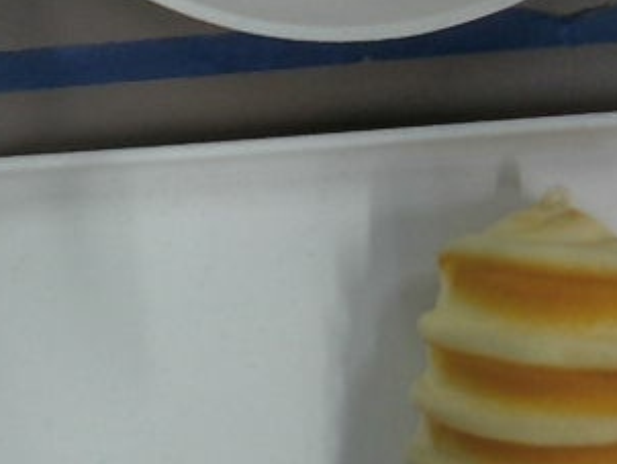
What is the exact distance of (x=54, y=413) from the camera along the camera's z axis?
246mm

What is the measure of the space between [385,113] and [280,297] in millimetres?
53

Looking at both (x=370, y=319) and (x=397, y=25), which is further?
(x=370, y=319)

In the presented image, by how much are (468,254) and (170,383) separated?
85 millimetres

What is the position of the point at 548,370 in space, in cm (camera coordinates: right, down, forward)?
(5.1, 3.0, 20.8)

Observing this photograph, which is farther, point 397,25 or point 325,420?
point 325,420

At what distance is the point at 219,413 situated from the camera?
249mm

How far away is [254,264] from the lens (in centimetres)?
24.2

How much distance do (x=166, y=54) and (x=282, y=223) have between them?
5.1 centimetres

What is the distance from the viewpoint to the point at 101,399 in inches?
9.69

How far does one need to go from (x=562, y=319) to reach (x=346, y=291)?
58 millimetres

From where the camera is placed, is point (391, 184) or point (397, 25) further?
point (391, 184)

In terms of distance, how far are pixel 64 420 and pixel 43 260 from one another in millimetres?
43

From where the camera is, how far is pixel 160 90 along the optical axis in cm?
23.4

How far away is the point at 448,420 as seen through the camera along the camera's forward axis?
0.713ft

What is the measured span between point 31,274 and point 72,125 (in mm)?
39

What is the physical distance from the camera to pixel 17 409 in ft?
0.804

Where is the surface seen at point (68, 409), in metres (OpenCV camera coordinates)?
(-0.063, 0.047, 0.246)

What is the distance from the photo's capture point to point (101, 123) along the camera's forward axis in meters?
0.235

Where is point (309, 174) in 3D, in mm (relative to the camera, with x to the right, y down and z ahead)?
(0, -14, 238)

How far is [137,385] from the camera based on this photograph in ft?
0.807
